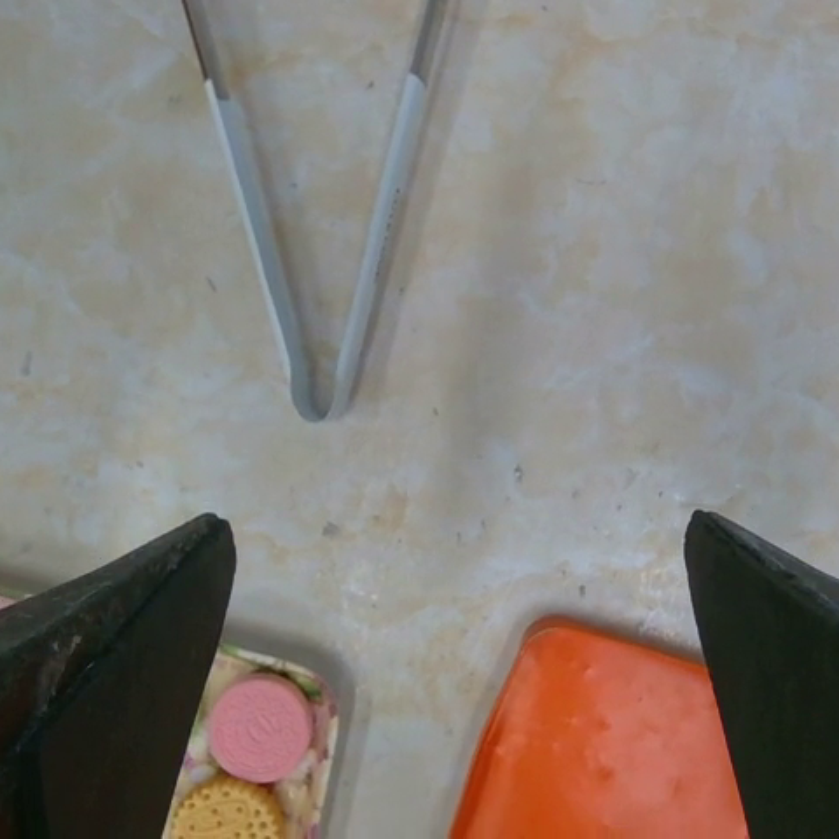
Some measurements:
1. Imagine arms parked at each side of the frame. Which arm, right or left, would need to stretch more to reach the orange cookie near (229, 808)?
Right
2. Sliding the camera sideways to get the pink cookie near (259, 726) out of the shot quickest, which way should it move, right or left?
Right
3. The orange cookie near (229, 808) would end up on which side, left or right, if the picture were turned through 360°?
Left
